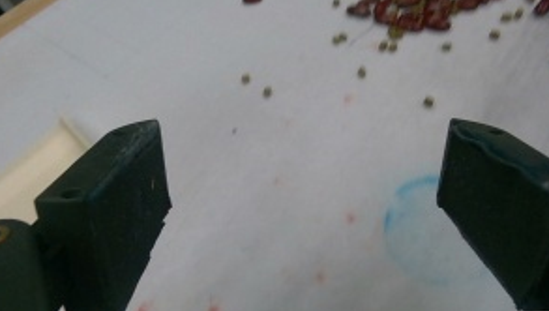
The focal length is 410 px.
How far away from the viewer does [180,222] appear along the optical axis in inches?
7.69

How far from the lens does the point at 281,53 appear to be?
25.5 centimetres

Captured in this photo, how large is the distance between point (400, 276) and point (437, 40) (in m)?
0.140

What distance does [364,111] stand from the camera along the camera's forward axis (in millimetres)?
210

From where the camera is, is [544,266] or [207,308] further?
[207,308]

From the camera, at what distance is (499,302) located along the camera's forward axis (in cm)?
14.0

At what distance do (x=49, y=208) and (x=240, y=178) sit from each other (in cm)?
13.1

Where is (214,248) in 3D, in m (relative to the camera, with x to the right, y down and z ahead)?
(-0.027, 0.042, 0.182)

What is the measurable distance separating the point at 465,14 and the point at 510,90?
66mm

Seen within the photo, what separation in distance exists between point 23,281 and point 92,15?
33.7 centimetres

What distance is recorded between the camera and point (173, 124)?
0.239 meters

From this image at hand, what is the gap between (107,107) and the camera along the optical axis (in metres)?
0.265

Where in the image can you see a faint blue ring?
(420, 229)

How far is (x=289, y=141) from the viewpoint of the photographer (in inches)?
8.24

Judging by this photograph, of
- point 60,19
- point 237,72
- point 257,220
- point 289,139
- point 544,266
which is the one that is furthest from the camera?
point 60,19

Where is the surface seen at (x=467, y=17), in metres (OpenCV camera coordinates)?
(0.111, -0.079, 0.234)

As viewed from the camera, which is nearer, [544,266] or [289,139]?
[544,266]

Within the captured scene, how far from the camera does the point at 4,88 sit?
0.311m
